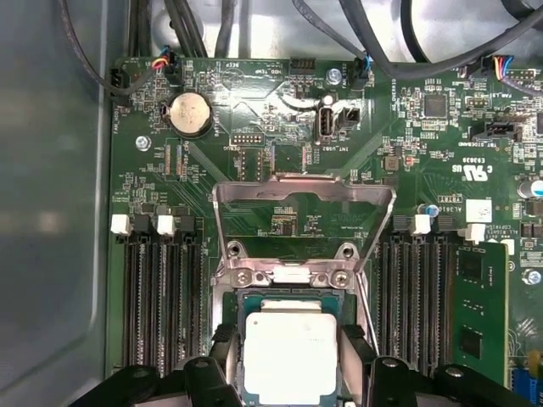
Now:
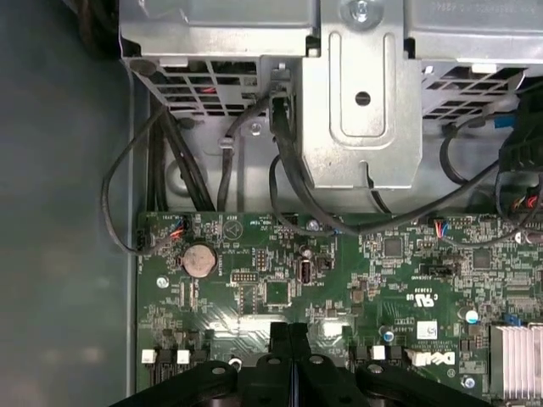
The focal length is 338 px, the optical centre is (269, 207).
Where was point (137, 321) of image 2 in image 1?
[110, 192]
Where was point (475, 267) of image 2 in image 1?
[540, 133]
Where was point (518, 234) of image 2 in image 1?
out of view
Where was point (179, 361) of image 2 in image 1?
[160, 230]
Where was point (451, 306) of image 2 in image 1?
[510, 181]
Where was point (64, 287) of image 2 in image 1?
out of view
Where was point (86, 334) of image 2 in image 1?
[24, 146]
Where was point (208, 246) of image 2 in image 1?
[201, 95]
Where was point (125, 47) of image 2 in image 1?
out of view
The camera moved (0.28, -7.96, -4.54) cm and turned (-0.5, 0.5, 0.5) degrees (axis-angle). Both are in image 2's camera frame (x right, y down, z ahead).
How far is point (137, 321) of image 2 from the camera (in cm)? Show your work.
Same point in image 1: (110, 192)
Lens distortion: small
Corrected for the turn = (110, 192) rotated by (0.5, -0.5, -0.5) degrees = (106, 190)
Disparity in y = 190 - 321 = -131 px
Pixels from centre = 190 - 207 = -17 px
Depth = (focal length × move down - pixels from centre × move ahead) / disparity = (338 × (-7.96) - (-17) × (-4.54)) / (-131) = (-2690.48 - 77.18) / (-131) = -2767.66 / (-131) = 21.1 cm
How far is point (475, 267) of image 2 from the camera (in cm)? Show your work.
Same point in image 1: (540, 133)
Lens distortion: small
Corrected for the turn = (540, 133) rotated by (0.5, -0.5, -0.5) degrees = (535, 128)
Disparity in y = 128 - 267 = -139 px
Pixels from centre = 128 - 207 = -79 px
Depth = (focal length × move down - pixels from centre × move ahead) / disparity = (338 × (-7.96) - (-79) × (-4.54)) / (-139) = (-2690.48 - 358.66) / (-139) = -3049.14 / (-139) = 21.9 cm
